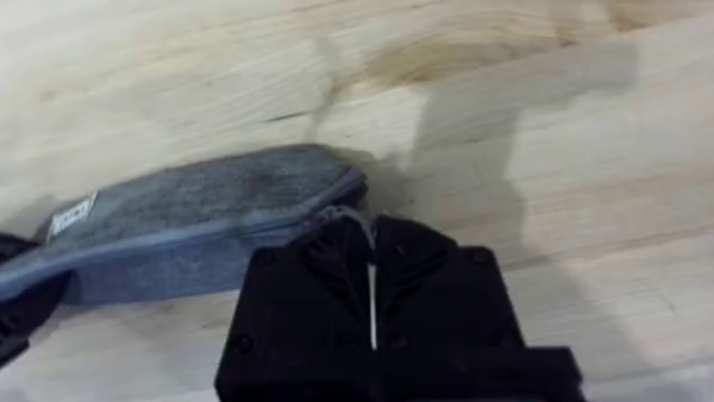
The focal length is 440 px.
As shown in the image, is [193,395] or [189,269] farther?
[193,395]

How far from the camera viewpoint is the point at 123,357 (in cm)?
34.0

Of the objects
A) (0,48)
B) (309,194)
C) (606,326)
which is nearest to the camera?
(309,194)

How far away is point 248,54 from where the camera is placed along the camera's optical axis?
29.4 centimetres

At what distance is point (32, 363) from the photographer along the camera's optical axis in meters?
0.351

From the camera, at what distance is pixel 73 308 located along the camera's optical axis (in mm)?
339

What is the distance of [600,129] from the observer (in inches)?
10.71

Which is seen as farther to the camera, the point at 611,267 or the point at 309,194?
the point at 611,267

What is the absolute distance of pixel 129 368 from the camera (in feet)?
1.117

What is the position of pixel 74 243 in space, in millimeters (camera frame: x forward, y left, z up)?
(245, 156, -23)

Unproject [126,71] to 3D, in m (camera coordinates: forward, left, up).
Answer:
(0.306, 0.160, 0.090)

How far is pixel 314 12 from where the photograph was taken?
0.284 m

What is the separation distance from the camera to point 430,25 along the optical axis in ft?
0.907

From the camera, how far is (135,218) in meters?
0.246

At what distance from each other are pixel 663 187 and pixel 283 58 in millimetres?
260

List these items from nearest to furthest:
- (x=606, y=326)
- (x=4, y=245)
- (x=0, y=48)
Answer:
(x=4, y=245) < (x=606, y=326) < (x=0, y=48)

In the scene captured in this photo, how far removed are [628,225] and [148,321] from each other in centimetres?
34.6

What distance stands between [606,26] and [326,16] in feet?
0.579

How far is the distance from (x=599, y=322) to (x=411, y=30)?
23.2 cm

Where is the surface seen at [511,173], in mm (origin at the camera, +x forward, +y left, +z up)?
(283, -101, 18)

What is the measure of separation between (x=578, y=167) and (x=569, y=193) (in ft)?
0.059

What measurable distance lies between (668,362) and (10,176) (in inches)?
19.04

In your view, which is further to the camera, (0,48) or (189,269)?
(0,48)
